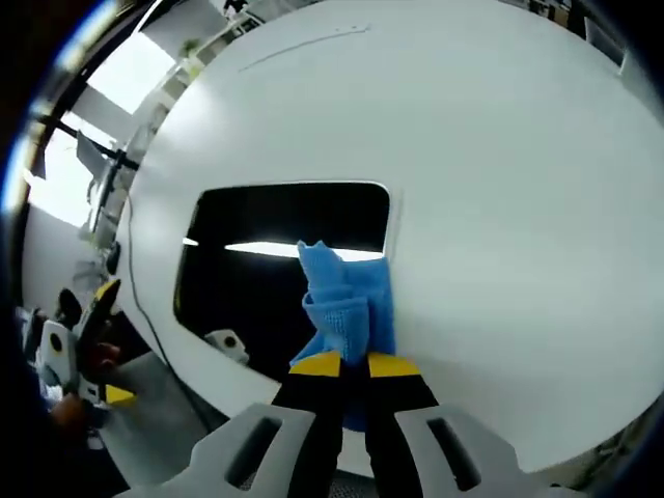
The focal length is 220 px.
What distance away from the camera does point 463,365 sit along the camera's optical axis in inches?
4.42

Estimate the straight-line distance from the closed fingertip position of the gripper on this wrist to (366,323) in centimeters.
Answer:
3.6

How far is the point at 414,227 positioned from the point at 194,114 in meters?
0.528

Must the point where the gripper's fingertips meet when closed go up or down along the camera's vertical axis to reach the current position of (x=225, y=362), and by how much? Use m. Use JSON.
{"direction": "down", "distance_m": 0.047}

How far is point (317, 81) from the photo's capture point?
0.213 metres

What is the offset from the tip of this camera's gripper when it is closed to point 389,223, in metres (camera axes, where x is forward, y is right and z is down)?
(0.016, 0.019, -0.076)

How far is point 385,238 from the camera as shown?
14.2 cm

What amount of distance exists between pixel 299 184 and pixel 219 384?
8.21 inches

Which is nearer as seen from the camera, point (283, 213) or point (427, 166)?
point (427, 166)

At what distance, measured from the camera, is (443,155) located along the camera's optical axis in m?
0.145

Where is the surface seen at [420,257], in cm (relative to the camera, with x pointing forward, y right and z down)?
(13.6, 5.0, 0.2)

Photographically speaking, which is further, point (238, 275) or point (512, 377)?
point (238, 275)

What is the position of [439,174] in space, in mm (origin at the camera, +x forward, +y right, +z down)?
(143, 70, -59)

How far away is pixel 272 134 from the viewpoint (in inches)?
8.21

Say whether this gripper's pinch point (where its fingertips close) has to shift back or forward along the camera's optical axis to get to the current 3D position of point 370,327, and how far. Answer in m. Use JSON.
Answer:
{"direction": "back", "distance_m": 0.020}

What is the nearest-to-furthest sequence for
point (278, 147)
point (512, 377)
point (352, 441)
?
point (512, 377) < point (352, 441) < point (278, 147)

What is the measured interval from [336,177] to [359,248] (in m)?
0.064

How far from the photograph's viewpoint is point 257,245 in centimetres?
17.4

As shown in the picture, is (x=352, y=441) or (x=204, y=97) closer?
(x=352, y=441)

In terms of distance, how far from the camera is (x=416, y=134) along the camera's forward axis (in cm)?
15.5

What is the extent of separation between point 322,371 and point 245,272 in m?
0.120

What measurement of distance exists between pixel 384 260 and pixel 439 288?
4.0cm

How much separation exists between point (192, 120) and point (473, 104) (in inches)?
20.18

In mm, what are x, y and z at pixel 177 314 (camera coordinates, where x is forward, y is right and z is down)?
(199, -197, 72)

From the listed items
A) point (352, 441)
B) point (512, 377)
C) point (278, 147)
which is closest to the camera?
point (512, 377)

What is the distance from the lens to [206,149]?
0.255m

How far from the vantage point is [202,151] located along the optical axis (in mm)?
259
